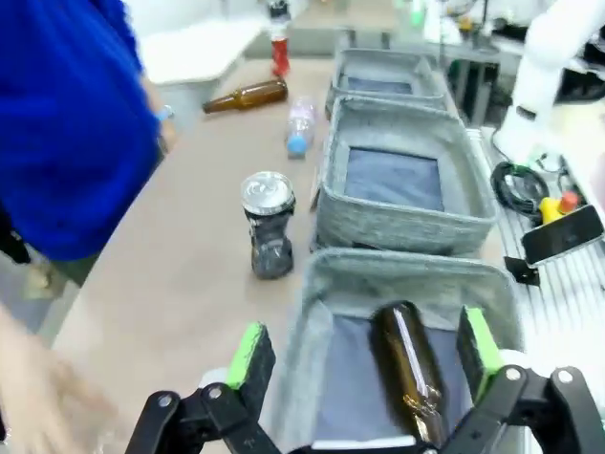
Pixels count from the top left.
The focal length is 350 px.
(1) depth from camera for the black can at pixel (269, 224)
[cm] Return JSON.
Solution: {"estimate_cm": 35.4}
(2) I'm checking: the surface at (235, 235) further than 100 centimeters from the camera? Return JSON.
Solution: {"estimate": false}
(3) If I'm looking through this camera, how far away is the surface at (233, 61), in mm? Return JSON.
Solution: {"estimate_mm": 912}
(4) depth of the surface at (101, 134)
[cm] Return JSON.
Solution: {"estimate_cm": 46.6}
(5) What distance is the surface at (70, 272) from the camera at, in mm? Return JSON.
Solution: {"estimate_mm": 550}
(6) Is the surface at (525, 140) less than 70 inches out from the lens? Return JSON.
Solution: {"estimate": true}
